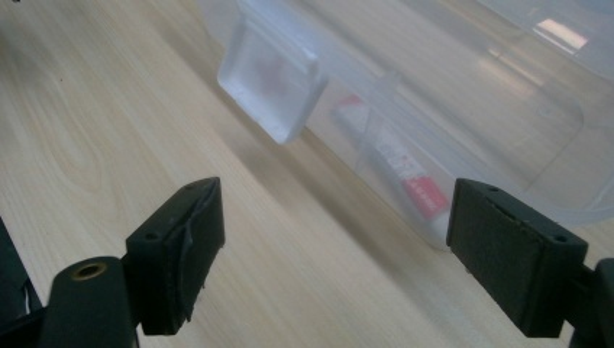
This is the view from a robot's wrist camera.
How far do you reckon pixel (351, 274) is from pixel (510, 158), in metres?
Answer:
About 0.148 m
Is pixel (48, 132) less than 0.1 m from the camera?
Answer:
No
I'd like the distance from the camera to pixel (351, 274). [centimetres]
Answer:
About 20.4 cm
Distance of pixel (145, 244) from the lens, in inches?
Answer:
About 2.5 in
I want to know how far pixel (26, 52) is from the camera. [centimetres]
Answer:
About 28.7 cm
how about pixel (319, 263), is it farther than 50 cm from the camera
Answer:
No
